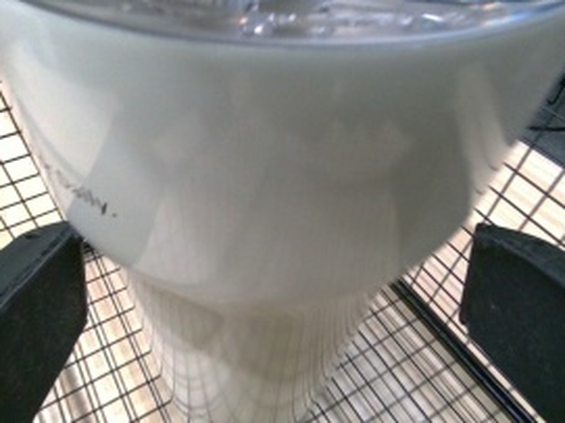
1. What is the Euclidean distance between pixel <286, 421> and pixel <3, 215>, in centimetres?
21.1
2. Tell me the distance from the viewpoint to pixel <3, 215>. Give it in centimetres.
26.3
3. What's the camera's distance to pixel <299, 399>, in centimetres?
15.4
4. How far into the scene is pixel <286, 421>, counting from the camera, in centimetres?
17.4
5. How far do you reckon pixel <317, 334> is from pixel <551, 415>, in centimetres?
4.5
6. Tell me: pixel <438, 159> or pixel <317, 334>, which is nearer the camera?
pixel <438, 159>
